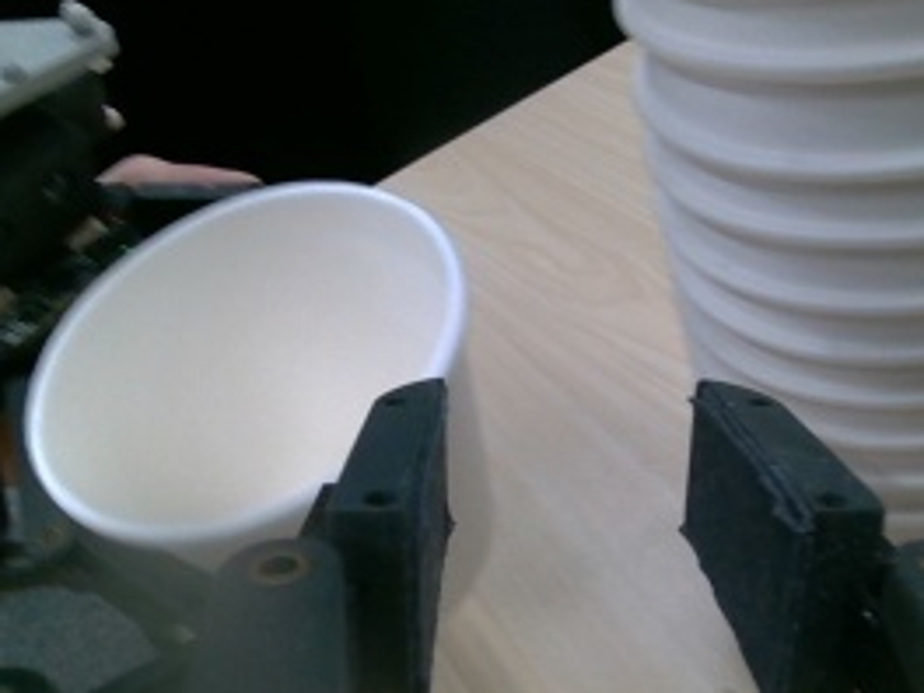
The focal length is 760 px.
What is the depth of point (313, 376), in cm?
19.0
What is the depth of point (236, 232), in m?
0.173
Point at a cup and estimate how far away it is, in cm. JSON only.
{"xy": [285, 309], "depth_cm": 18.3}
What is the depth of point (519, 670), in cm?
25.9
